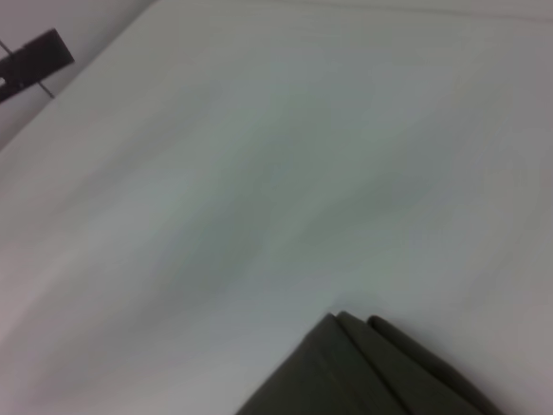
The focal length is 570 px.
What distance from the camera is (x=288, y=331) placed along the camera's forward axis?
333mm

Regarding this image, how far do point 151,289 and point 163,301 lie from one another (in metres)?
0.019

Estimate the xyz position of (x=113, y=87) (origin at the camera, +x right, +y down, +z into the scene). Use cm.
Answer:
(-18.7, -13.7, 66.5)

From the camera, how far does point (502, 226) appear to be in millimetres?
310

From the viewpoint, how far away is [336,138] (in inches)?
16.60

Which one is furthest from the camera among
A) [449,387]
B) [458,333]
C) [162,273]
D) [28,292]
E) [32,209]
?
[32,209]

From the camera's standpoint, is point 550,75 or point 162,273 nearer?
point 550,75

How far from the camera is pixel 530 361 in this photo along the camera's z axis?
260mm

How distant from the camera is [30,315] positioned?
462mm

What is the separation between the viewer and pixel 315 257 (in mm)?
359

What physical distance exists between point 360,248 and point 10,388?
27.4cm

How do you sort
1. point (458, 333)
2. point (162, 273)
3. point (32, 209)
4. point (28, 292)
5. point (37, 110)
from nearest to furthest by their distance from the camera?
1. point (458, 333)
2. point (162, 273)
3. point (28, 292)
4. point (32, 209)
5. point (37, 110)

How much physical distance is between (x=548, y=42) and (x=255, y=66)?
25.6 centimetres

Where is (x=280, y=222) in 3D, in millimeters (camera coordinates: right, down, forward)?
(3, 10, 394)

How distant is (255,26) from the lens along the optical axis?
59.2cm

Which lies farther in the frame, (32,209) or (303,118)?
(32,209)

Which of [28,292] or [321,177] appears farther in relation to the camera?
[28,292]

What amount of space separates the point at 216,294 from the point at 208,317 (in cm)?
1.7

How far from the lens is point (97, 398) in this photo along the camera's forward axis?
371mm

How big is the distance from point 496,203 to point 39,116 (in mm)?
586

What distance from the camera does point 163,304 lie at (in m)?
0.397

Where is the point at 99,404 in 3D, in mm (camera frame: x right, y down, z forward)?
(-113, 125, 367)

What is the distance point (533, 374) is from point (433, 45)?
0.266 metres
